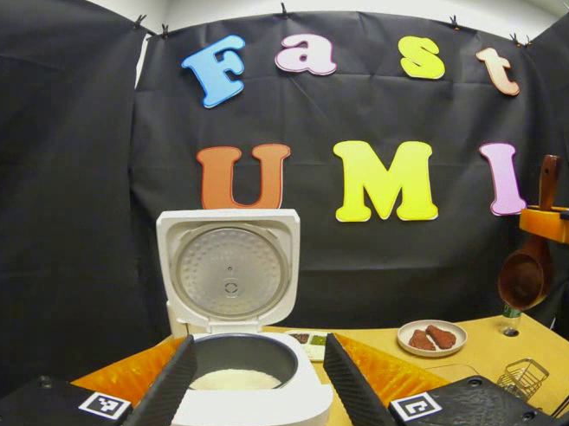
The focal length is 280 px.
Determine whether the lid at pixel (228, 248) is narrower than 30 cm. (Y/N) Y.
